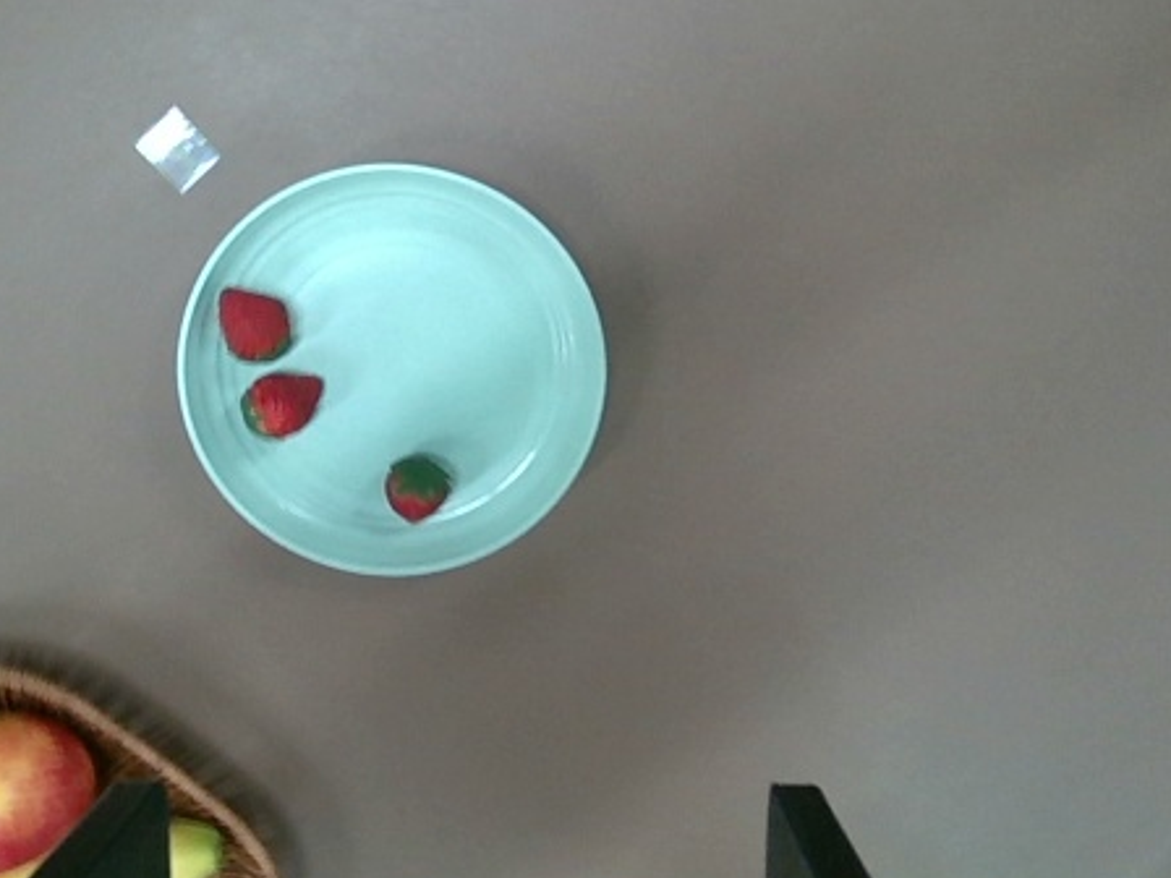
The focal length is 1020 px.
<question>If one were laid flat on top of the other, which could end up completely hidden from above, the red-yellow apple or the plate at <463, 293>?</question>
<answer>The red-yellow apple.</answer>
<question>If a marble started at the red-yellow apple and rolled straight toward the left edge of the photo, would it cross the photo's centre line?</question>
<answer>No.</answer>
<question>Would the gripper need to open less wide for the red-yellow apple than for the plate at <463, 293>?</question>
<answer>Yes.</answer>
